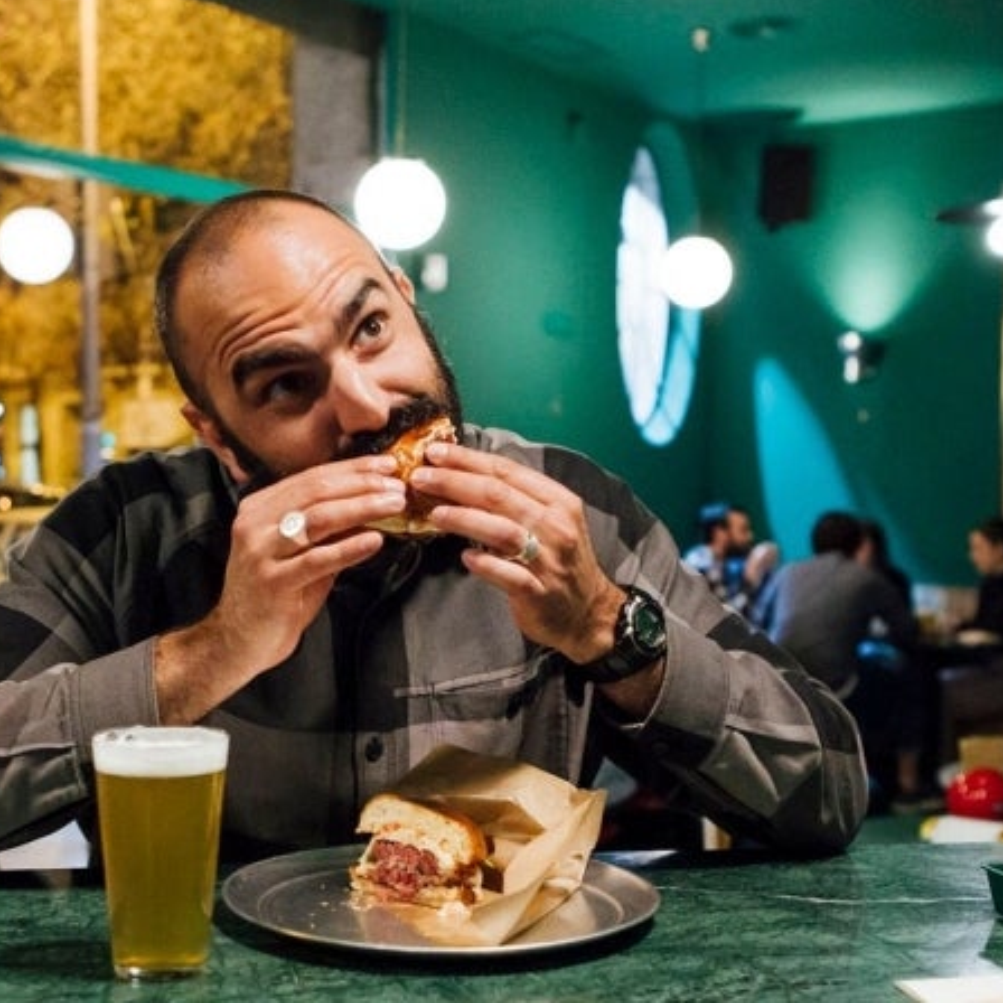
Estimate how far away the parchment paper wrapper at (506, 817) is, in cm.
135.0
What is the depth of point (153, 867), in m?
1.123
